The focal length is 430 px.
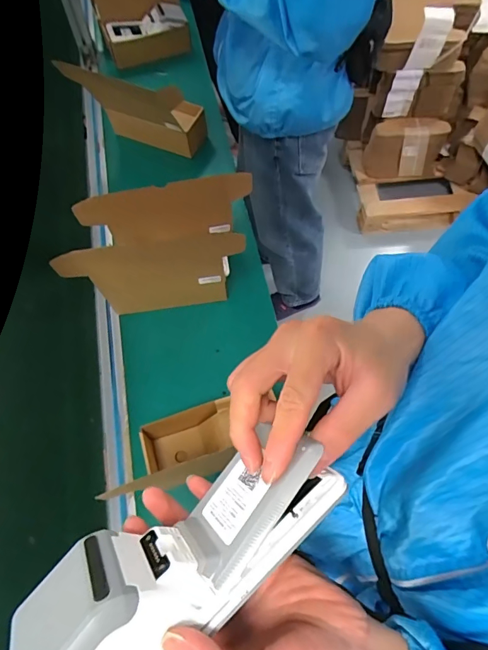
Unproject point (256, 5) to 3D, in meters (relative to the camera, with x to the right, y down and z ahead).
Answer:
(0.018, -0.479, 0.637)

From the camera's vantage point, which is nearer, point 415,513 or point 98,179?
point 415,513

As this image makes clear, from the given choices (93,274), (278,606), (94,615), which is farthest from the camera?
(93,274)

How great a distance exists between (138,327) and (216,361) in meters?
0.166

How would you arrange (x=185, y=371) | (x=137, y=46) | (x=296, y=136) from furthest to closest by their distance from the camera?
(x=137, y=46), (x=296, y=136), (x=185, y=371)

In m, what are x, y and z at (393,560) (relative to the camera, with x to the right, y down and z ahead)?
(0.125, 0.196, 0.354)

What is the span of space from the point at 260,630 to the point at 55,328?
728 millimetres

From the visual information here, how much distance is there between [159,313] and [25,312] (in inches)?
10.87

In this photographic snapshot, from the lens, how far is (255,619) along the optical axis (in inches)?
10.93

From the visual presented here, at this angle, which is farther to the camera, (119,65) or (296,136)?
(119,65)

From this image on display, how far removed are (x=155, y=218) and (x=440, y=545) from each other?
62.2 centimetres

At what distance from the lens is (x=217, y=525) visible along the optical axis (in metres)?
0.269

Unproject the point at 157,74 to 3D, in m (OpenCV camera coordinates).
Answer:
(-0.250, -0.729, 1.233)

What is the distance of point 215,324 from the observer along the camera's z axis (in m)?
0.820

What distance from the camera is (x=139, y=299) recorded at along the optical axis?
2.519 feet

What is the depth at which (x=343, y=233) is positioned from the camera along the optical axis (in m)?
1.880

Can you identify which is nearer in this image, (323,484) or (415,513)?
(323,484)

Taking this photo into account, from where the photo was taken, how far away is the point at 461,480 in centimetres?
28.7

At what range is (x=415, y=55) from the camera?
1608 millimetres

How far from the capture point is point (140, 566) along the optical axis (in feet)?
0.803

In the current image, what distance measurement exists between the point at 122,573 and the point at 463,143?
6.630 ft

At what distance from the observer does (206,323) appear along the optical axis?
817 mm

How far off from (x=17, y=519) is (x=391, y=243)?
171.8cm
